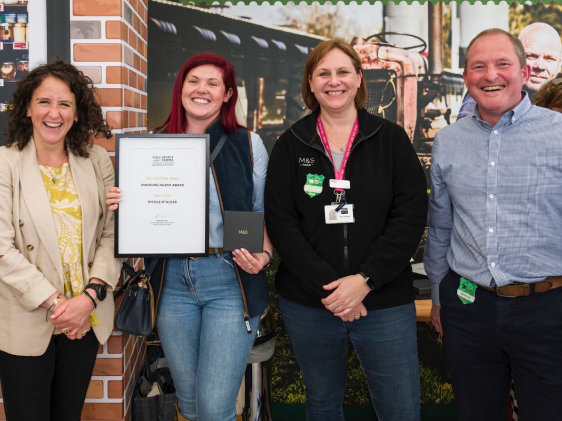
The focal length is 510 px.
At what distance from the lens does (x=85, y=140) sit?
209 centimetres

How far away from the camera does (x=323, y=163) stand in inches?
81.7

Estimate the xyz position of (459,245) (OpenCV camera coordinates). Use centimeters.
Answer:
(72, 14, 206)

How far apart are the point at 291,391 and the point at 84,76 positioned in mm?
2413

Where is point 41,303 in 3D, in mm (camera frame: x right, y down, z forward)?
(-879, 342, 1862)

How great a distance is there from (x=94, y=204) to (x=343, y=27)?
2122 mm

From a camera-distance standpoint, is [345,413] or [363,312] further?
[345,413]

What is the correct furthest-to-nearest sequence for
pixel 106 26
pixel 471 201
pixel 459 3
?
1. pixel 459 3
2. pixel 106 26
3. pixel 471 201

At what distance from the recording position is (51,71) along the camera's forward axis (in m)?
1.99

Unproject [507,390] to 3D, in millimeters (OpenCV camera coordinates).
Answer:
(904, 720, 2042)

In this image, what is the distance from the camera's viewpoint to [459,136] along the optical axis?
2082 mm

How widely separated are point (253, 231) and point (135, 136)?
611mm

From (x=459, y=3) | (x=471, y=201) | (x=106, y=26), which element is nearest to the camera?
(x=471, y=201)

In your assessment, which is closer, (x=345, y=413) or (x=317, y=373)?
(x=317, y=373)

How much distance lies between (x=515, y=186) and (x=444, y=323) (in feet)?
2.09

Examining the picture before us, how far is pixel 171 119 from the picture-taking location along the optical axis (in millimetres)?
2165

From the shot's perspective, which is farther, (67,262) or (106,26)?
(106,26)

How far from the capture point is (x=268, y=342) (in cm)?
267

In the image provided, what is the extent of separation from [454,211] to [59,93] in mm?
1651

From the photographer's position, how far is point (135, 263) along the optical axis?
2830 mm

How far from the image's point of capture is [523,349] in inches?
73.9

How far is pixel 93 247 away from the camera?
2.07 meters

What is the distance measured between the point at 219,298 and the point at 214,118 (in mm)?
757
